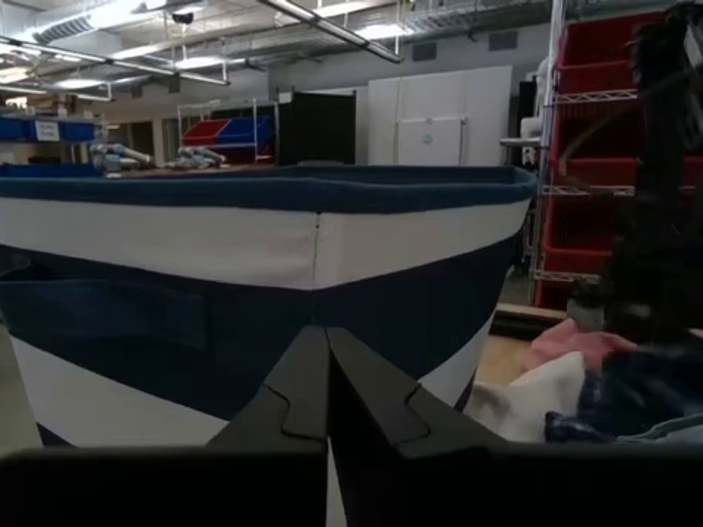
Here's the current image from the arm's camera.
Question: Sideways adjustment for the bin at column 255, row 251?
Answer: 0.9 in left

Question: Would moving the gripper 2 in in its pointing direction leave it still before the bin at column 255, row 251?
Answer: yes

